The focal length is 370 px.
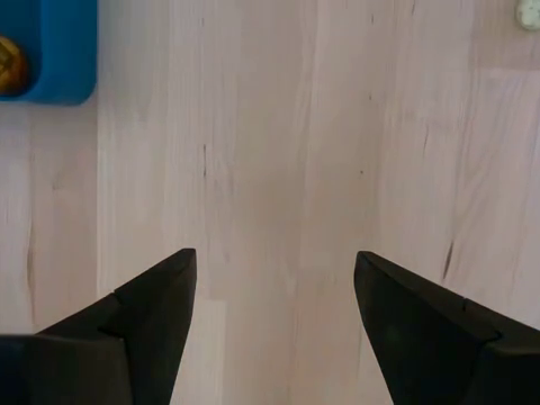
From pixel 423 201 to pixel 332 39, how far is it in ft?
0.392

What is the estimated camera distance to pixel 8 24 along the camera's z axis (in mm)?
230

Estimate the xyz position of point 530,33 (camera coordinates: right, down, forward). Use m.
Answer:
(0.159, -0.104, 0.235)

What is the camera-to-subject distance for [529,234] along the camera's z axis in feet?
0.811

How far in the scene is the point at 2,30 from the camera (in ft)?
0.756

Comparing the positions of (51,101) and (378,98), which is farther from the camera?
(378,98)

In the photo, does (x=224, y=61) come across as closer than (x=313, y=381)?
Yes

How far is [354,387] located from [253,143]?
18.3 centimetres

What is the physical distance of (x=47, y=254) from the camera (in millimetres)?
247

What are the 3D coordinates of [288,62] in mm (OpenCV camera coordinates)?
(12, -90, 235)

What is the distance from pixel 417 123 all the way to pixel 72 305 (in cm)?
26.7

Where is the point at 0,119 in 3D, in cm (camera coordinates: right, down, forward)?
(-18.5, -5.7, 23.7)

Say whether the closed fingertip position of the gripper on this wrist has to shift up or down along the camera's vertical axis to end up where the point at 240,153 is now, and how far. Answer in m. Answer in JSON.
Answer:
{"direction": "up", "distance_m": 0.053}

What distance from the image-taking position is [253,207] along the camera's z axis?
0.801 ft

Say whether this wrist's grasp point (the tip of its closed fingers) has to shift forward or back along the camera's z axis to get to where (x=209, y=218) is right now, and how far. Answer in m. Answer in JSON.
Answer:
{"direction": "forward", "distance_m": 0.135}

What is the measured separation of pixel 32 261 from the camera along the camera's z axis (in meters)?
0.247

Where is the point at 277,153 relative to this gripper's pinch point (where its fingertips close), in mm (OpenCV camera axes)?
(2, -52, 131)

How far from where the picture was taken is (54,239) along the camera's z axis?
0.806 feet

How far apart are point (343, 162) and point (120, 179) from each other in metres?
0.150

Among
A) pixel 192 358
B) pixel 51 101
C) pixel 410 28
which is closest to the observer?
pixel 51 101

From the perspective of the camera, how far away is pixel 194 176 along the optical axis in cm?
24.2

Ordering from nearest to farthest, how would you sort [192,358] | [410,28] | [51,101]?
[51,101] → [410,28] → [192,358]

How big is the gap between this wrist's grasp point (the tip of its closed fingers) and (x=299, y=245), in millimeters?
139

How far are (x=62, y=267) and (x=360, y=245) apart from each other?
20.8 cm

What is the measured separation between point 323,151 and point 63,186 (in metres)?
0.179

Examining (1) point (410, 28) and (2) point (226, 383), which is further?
(2) point (226, 383)

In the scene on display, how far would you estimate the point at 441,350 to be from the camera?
67 mm
